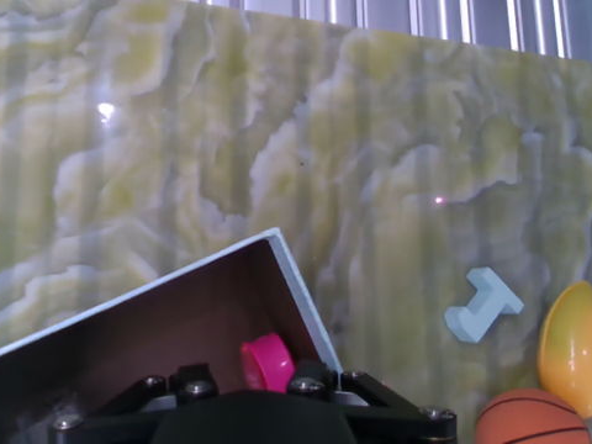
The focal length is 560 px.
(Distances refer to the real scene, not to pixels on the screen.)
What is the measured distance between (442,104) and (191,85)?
162 millimetres

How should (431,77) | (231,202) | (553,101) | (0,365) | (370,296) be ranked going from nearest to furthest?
(0,365)
(231,202)
(370,296)
(431,77)
(553,101)

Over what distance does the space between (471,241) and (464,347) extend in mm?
65

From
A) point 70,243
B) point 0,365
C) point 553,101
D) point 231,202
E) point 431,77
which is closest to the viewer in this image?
point 0,365

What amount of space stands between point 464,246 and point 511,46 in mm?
147

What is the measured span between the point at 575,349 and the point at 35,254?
304 mm

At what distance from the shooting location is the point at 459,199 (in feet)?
1.179

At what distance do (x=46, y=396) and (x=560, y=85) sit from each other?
378 millimetres

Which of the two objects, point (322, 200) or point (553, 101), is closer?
point (322, 200)

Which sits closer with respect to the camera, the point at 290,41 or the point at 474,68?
the point at 290,41

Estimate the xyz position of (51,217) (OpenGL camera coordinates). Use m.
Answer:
(-0.124, 0.002, -0.277)

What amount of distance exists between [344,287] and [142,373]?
121 millimetres

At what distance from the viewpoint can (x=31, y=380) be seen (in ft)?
0.854

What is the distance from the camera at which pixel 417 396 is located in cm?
32.9

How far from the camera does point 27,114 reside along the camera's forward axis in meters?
0.280

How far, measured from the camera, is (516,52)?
1.287 feet

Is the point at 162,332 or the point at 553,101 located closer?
the point at 162,332

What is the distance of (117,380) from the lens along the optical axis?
0.900 feet

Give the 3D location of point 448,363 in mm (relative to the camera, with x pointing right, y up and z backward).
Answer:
(90, -84, -339)

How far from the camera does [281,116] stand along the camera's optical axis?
32.8 centimetres

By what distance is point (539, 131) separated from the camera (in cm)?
38.8

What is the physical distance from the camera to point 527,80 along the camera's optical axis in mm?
392

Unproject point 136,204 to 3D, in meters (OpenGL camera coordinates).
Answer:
(-0.085, 0.010, -0.292)
